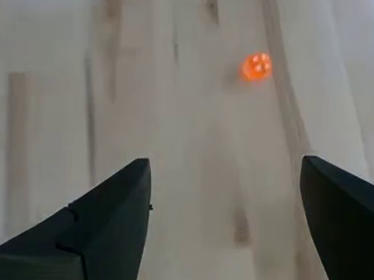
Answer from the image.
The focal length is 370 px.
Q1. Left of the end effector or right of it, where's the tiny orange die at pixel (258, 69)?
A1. Right.

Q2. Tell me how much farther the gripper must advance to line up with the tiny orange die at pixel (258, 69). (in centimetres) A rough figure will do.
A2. 15 cm.

